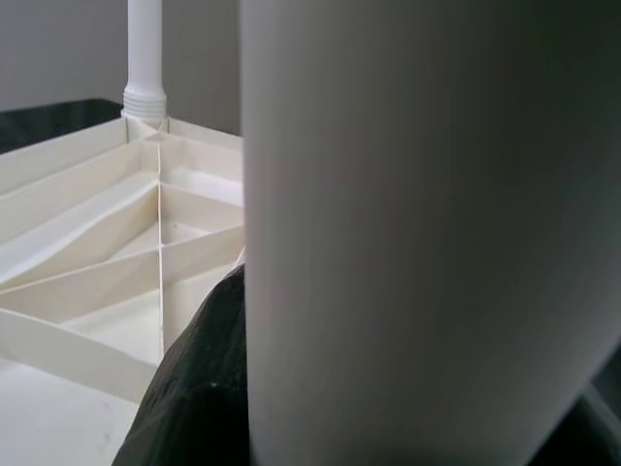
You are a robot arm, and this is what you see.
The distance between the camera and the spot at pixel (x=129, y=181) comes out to 381 mm.
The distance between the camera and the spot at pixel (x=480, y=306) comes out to 52 mm.
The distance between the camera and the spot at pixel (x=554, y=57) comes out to 42 mm.
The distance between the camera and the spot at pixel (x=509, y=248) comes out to 49 mm.
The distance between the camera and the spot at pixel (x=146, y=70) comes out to 430 mm.
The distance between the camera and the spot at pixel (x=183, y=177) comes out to 406 mm.
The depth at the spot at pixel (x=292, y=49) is 47 mm.
